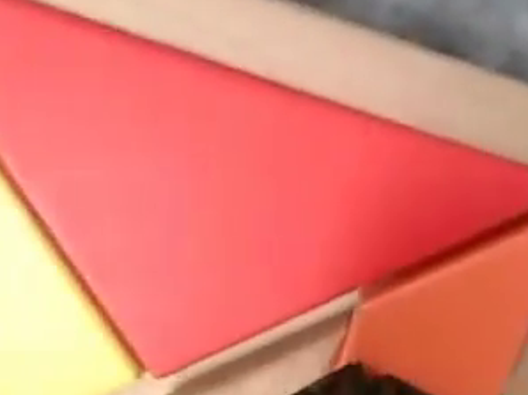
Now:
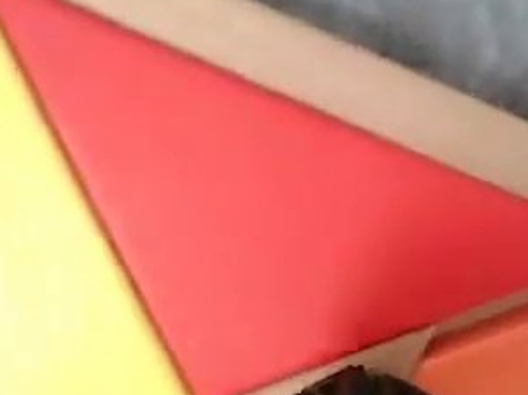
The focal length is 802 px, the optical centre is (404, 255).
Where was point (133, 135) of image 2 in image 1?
[22, 101]
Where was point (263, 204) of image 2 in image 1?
[165, 163]
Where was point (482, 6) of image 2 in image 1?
out of view
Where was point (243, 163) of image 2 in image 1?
[139, 122]
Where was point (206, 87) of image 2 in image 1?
[89, 44]
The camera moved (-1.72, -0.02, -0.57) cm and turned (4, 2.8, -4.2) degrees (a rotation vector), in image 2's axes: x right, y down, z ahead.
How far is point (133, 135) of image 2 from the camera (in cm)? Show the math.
Same point in image 1: (22, 101)
Lens distortion: small
Corrected for the turn = (22, 101) rotated by (-4, -2.8, 4.2) degrees = (-12, 126)
Disparity in x = -12 - 133 = -145 px
Pixels from centre = -12 - 404 = -416 px
Depth = (focal length * move right - pixels from centre * move ahead) / disparity = (802 * (-1.72) - (-416) * (-0.57)) / (-145) = (-1379.44 - 237.12) / (-145) = -1616.56 / (-145) = 11.1 cm
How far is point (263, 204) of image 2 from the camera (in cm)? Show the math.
Same point in image 1: (165, 163)
Lens distortion: small
Corrected for the turn = (165, 163) rotated by (-4, -2.8, 4.2) degrees = (129, 200)
Disparity in x = 129 - 263 = -134 px
Pixels from centre = 129 - 404 = -275 px
Depth = (focal length * move right - pixels from centre * move ahead) / disparity = (802 * (-1.72) - (-275) * (-0.57)) / (-134) = (-1379.44 - 156.75) / (-134) = -1536.19 / (-134) = 11.5 cm
